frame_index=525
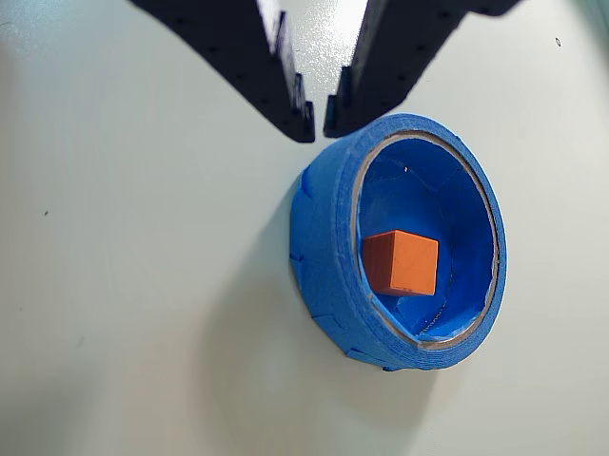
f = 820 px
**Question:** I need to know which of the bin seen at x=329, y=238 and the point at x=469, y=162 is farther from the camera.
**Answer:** The point at x=469, y=162

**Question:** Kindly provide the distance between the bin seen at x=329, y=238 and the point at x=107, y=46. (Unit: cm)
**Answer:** 7 centimeters

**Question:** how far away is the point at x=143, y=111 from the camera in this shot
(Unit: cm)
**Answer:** 20 centimeters

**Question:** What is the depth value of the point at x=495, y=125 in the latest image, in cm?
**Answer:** 29 centimeters

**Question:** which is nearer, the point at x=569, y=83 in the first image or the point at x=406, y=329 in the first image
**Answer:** The point at x=406, y=329 in the first image

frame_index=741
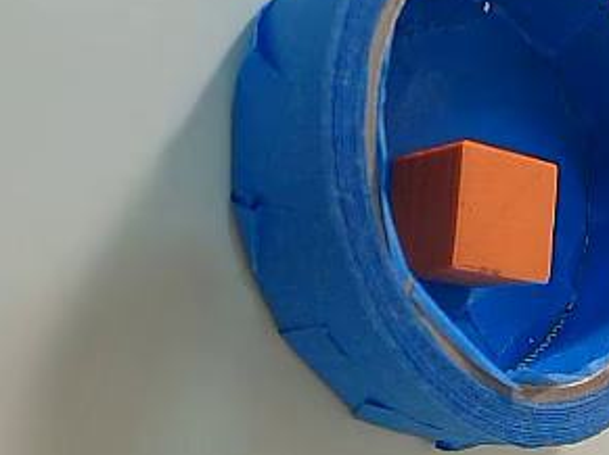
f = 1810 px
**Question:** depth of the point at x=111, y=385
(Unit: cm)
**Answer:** 21 centimeters

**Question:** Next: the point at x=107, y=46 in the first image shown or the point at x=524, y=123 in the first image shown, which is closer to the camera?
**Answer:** The point at x=107, y=46 in the first image shown

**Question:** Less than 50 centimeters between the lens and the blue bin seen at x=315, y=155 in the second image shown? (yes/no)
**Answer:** Yes

